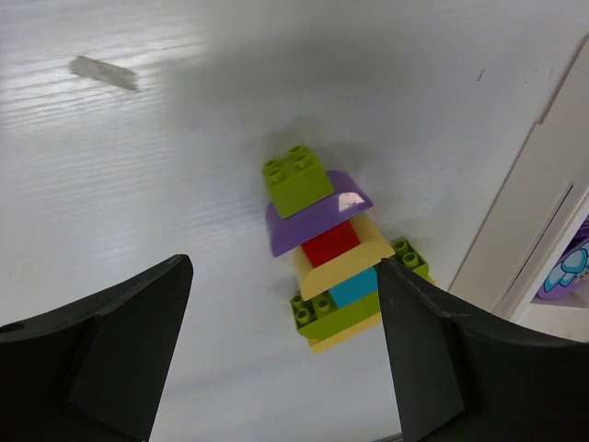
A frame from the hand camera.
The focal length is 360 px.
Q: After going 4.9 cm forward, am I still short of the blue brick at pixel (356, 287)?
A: no
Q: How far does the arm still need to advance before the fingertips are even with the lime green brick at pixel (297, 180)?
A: 5.5 cm
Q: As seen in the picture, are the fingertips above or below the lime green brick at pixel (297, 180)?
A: below
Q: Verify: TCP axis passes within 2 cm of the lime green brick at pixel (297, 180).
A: yes
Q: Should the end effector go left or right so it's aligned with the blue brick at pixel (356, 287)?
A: right
